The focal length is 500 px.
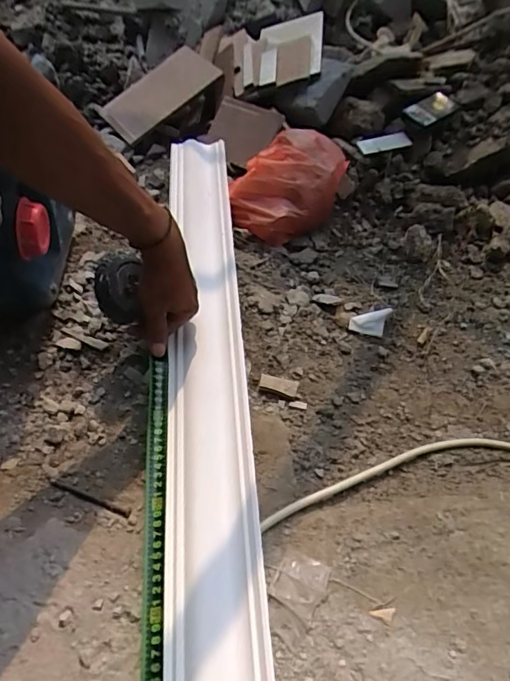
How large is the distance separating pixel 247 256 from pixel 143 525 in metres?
0.43

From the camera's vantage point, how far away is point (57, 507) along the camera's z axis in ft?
1.70

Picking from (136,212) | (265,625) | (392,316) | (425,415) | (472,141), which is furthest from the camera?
(472,141)

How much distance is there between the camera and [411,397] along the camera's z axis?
2.166 ft

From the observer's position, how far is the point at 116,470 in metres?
0.55

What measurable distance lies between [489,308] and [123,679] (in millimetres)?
677

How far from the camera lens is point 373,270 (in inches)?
31.40

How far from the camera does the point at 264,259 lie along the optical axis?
77.5 centimetres

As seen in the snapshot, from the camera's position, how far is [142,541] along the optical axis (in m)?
0.49

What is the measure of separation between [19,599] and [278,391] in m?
0.35

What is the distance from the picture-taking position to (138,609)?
46.1 centimetres

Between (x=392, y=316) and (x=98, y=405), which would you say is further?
(x=392, y=316)

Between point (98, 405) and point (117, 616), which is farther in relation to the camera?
point (98, 405)

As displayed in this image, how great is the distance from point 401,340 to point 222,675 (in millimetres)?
470

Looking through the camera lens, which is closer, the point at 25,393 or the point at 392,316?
the point at 25,393

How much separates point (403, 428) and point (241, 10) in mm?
945

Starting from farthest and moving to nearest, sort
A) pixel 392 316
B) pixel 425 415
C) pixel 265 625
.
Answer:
pixel 392 316 > pixel 425 415 > pixel 265 625

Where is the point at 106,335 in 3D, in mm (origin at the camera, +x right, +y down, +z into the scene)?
(-200, -7, 667)

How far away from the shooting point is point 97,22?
46.06 inches

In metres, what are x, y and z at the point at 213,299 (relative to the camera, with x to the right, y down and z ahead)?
(-0.057, -0.056, 0.677)

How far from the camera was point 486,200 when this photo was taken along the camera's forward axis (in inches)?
34.21

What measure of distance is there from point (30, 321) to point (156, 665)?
0.45 metres

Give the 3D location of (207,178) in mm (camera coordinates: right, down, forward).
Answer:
(-81, -277, 850)
